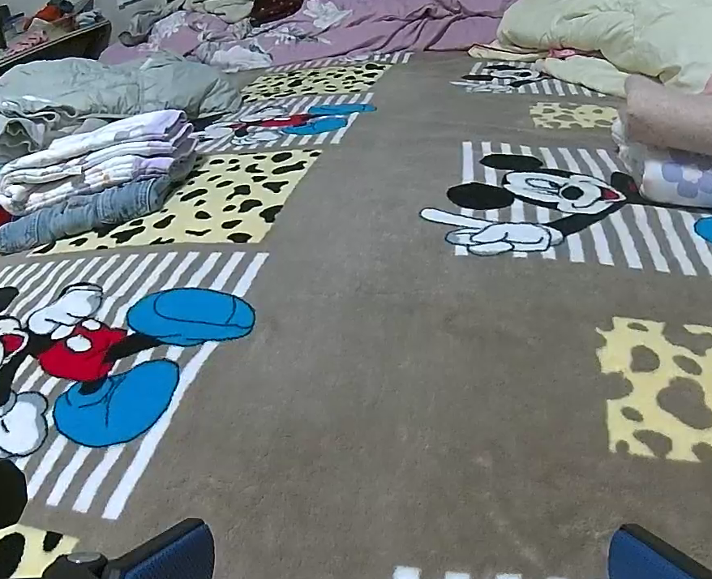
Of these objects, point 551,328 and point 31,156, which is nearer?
point 551,328

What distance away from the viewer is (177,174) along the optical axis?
710mm

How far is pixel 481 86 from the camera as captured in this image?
0.995 metres

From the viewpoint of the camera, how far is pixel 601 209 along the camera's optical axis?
1.747 ft

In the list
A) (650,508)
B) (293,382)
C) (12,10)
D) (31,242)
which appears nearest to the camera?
(650,508)

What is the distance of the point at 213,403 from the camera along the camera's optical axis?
14.46 inches

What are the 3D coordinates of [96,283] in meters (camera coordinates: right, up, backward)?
(-0.243, 0.012, -0.529)

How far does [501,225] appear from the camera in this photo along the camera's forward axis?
0.526 m

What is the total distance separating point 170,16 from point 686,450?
1.652 meters

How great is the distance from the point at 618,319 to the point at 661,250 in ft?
0.397

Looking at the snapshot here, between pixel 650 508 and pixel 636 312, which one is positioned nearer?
pixel 650 508

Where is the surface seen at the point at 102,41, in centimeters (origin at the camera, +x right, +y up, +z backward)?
(-91.1, 91.1, -190.2)

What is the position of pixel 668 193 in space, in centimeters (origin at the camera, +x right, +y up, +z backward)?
(29.1, 10.0, -51.2)

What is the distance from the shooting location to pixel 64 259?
0.596m

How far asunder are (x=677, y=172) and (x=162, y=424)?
482 mm

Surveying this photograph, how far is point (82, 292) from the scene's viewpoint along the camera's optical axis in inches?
20.24

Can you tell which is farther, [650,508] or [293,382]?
[293,382]

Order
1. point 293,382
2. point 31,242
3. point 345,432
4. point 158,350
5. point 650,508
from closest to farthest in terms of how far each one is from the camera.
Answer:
1. point 650,508
2. point 345,432
3. point 293,382
4. point 158,350
5. point 31,242

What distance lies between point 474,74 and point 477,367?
86.8cm

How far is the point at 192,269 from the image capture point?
0.520 m

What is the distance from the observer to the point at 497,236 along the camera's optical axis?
50.7cm

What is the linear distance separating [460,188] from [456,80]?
21.37 inches

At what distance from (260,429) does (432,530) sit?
12.3cm
